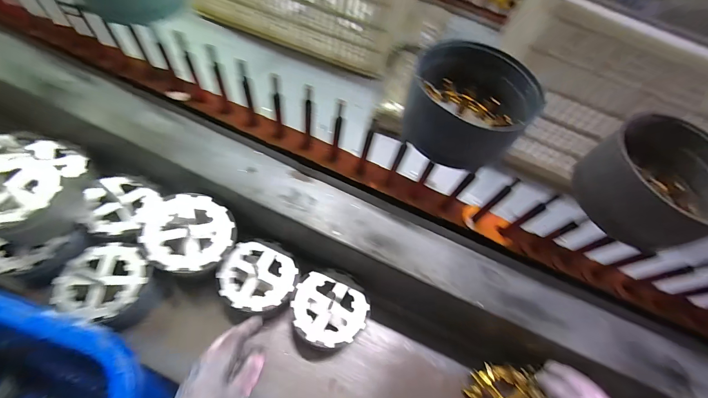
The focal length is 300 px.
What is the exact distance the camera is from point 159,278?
21.38 inches

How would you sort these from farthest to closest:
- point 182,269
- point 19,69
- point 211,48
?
point 19,69
point 182,269
point 211,48

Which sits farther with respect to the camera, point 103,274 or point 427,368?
point 427,368

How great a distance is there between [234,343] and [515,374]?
18.73 inches

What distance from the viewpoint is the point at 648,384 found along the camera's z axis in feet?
1.47

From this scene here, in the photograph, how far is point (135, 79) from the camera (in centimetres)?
56.7

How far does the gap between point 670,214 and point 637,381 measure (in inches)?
14.10

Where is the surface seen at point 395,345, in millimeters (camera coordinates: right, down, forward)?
(82, 286, 594)

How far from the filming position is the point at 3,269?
48.7 cm

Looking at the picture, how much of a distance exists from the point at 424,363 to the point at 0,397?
35.40 inches

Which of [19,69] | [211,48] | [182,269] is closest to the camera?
[211,48]

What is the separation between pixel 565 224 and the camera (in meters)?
0.44

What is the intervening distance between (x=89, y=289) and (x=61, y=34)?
467 millimetres

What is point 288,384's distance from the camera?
52.0 cm

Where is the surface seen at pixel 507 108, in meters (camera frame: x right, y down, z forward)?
(0.186, -0.110, 0.369)

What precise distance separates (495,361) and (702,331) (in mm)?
297

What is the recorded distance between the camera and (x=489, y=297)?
0.48 m

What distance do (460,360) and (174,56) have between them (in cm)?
73.3

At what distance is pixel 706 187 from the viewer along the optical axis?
0.33 meters

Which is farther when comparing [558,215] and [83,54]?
[83,54]

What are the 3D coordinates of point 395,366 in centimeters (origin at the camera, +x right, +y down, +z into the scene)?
(7.9, 32.1, 58.3)

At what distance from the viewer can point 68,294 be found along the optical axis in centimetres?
48.2
